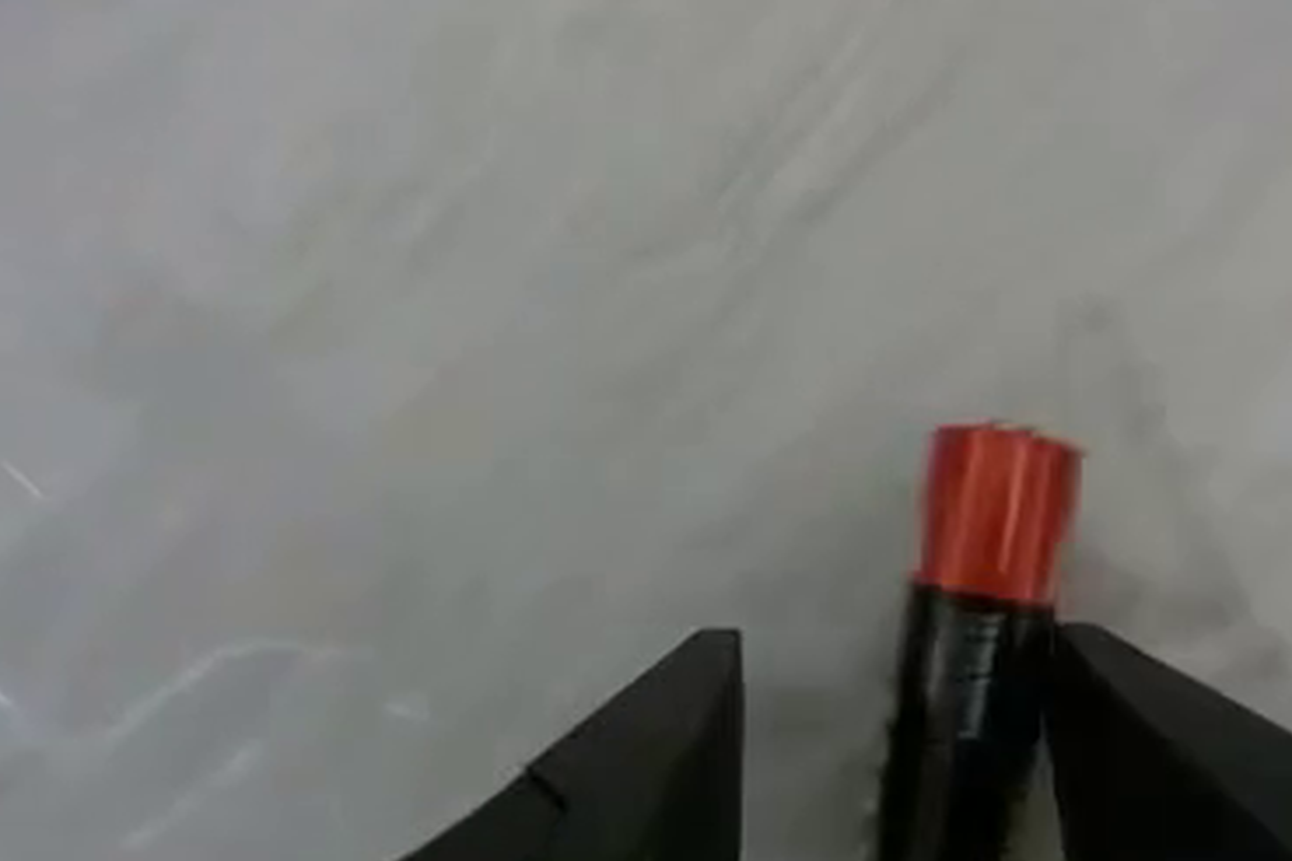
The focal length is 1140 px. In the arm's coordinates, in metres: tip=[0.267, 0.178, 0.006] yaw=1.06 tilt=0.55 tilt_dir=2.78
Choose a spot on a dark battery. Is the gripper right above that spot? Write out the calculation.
Dark battery: at (968, 715)
Going straight down, the gripper lands at: (886, 681)
Error right in the image ≈ 0.008 m
Error up in the image ≈ -0.004 m
Image right, in the arm's axes = (cos(yaw), sin(yaw)) = (cos(1.06), sin(1.06)) = (0.489, 0.872)
Image up, in the arm's axes = (-sin(yaw), cos(yaw)) = (-0.872, 0.489)
Move = error right × image right + error up × image up = 0.008 × (0.489, 0.872) + (-0.004) × (-0.872, 0.489) = (0.007, 0.005) m
New position = tip + move = (0.267, 0.178) + (0.007, 0.005) = (0.274, 0.183) m
Length of the move = √(0.007² + 0.005²) = 0.009 m
Lined up (within 0.02 m)? 0.009 < 0.02, so yes
